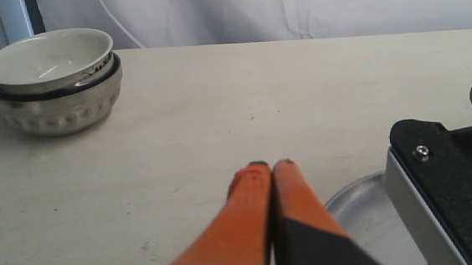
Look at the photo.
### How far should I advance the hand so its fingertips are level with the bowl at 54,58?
14.3in forward.

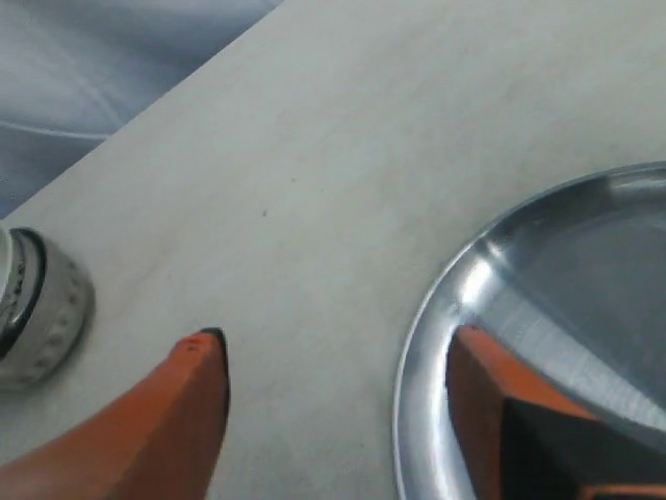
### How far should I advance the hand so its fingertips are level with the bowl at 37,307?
8.6in forward.

